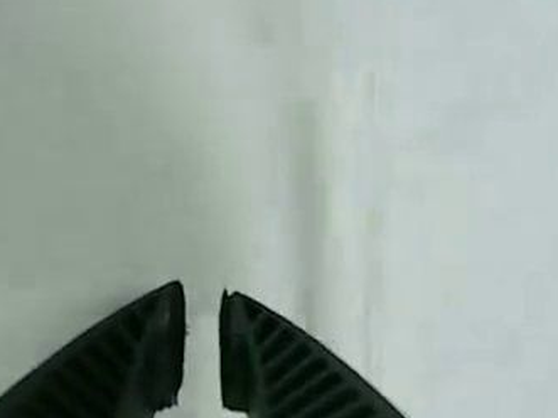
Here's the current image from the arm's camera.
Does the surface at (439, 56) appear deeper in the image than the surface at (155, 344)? yes
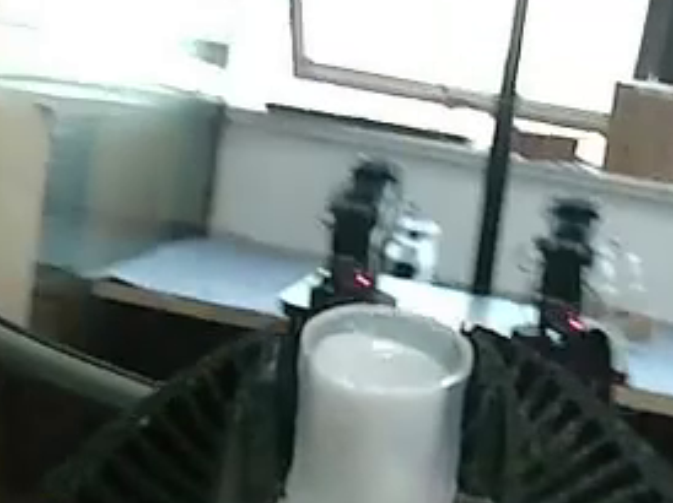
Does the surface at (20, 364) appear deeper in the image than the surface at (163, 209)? no
